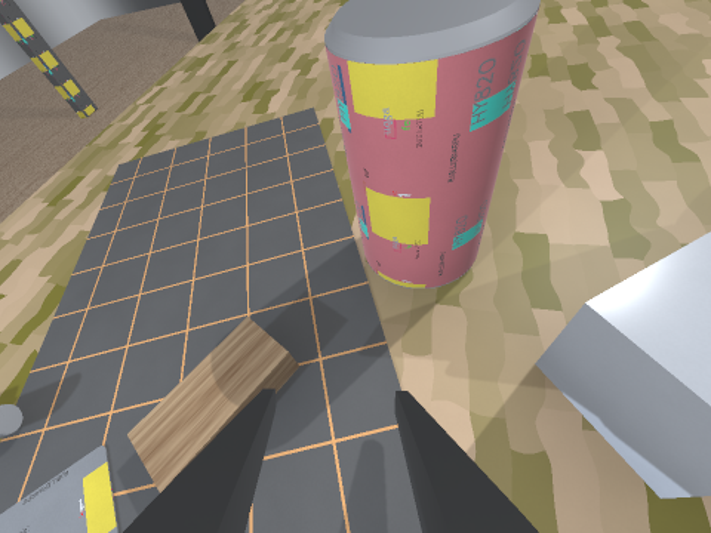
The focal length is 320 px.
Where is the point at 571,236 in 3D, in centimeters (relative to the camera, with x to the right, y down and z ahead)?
(11.9, -1.7, 18.9)

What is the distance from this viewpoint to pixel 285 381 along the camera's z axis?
0.16m

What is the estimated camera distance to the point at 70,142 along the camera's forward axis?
1917mm

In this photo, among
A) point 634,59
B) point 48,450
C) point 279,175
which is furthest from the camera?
point 634,59

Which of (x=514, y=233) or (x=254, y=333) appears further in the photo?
(x=514, y=233)

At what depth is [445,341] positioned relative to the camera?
0.531ft

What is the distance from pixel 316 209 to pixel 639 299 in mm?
180

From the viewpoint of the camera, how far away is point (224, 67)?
1.449 feet

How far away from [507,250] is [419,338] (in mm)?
74

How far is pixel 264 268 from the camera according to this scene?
206mm

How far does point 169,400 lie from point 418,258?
0.13 m

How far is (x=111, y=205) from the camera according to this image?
0.28 metres

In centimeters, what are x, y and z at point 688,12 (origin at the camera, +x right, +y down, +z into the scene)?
(30.4, -23.4, 32.1)

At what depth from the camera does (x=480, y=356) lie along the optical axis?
156 mm

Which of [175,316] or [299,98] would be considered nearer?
[175,316]

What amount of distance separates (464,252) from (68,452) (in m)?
0.22

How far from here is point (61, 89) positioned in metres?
1.97
